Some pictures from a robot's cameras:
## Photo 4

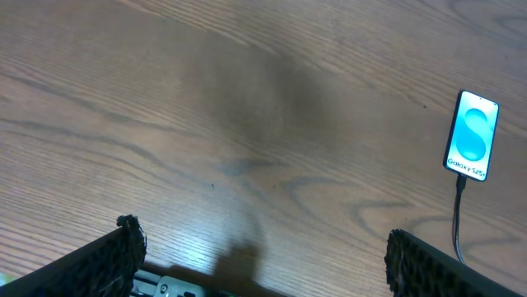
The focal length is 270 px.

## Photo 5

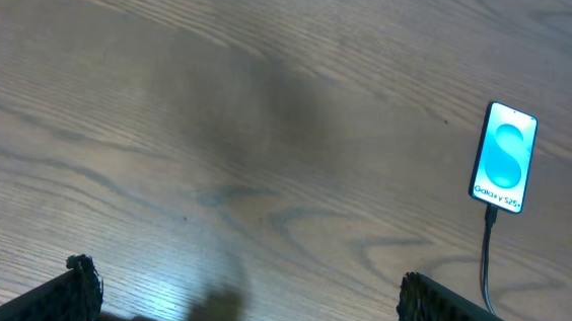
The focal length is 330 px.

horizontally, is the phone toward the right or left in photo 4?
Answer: right
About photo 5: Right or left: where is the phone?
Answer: right
